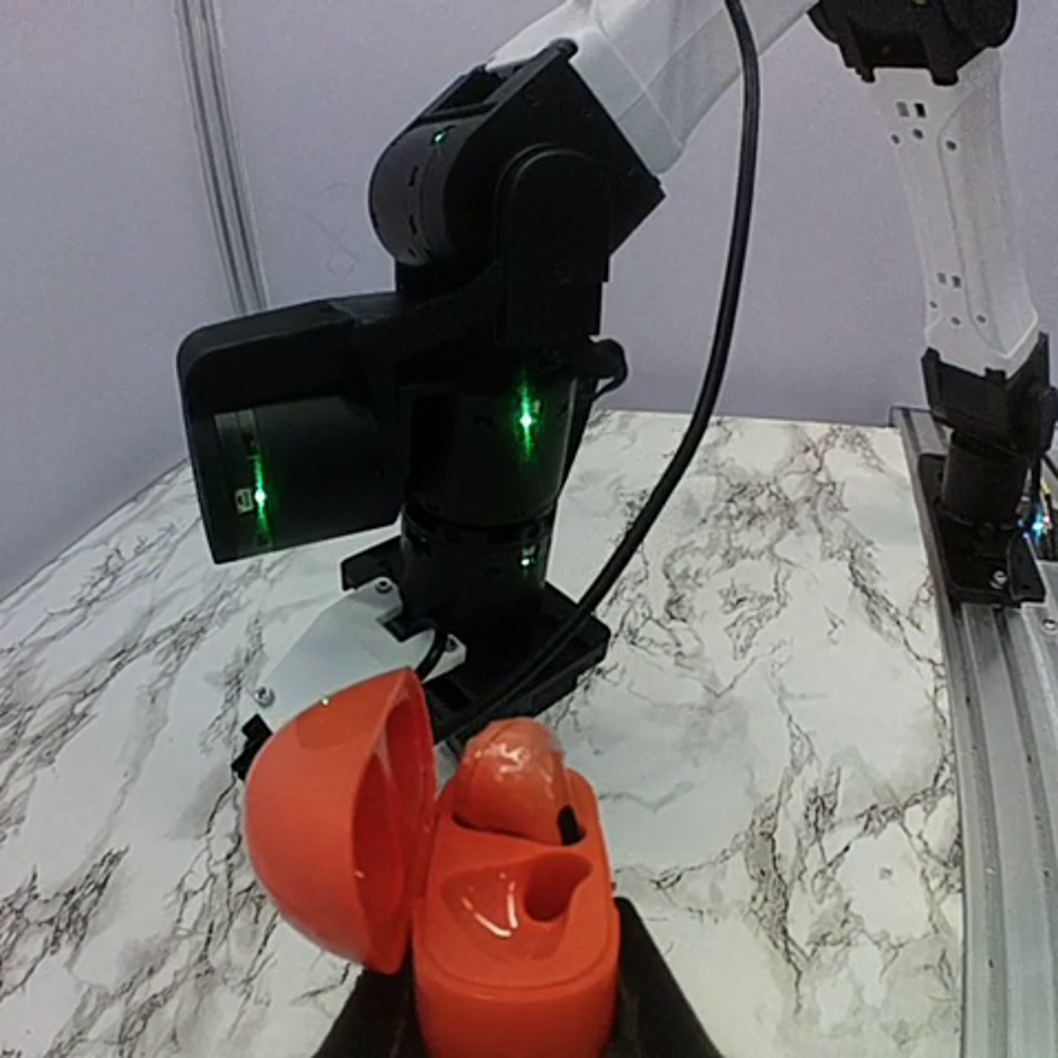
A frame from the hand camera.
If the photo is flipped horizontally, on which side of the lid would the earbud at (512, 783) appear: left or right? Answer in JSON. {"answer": "left"}
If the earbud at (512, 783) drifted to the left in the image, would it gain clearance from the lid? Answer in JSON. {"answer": "no"}
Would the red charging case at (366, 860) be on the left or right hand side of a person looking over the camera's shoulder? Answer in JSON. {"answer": "left"}
